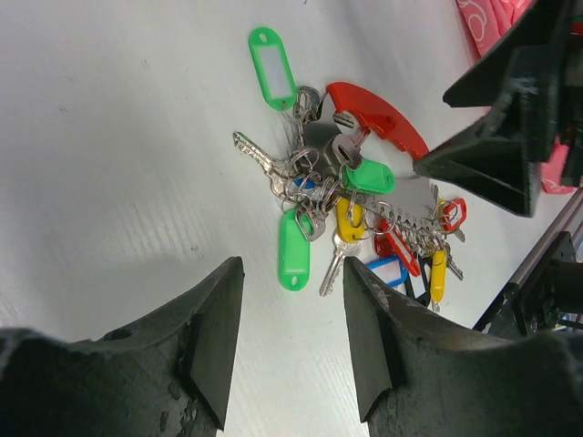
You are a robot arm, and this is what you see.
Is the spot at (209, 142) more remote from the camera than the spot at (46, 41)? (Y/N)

Y.

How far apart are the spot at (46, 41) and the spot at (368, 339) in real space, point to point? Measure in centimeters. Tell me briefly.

Around 16.6 cm.

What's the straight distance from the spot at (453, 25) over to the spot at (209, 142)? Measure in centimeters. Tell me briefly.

I get 29.9 cm.

